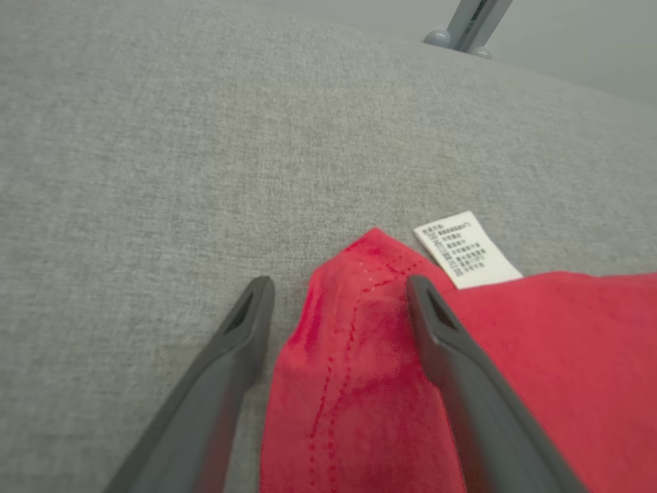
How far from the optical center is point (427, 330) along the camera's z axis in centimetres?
8.1

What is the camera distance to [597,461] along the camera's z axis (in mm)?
83

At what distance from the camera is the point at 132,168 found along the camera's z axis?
113mm

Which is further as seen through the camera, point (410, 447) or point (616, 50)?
point (616, 50)

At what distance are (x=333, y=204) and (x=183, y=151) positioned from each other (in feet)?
0.181

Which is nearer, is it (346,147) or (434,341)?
(434,341)

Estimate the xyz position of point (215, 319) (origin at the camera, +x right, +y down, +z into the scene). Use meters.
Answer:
(-0.031, 0.020, 0.092)

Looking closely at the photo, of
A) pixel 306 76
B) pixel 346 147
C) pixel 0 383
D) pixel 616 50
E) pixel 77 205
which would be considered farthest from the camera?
pixel 616 50

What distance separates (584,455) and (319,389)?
76 millimetres

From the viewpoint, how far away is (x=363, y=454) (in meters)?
0.079

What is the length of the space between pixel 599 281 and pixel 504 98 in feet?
0.414

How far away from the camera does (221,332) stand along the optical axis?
81 millimetres

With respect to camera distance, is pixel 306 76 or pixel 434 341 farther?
pixel 306 76

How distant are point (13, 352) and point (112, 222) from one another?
40 mm

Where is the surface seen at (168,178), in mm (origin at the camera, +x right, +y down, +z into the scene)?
(-52, -22, 113)

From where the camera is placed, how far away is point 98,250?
0.096 meters

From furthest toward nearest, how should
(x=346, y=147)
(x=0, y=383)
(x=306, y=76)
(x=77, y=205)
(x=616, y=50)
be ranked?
(x=616, y=50) > (x=306, y=76) > (x=346, y=147) > (x=77, y=205) > (x=0, y=383)

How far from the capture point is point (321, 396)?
8.4 cm

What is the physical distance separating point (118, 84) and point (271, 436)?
138 mm

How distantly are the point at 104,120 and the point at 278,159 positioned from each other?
0.201ft

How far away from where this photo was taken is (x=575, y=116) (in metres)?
0.205

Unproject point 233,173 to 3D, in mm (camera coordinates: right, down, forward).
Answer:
(-33, -25, 120)

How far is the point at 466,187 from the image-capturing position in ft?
0.460
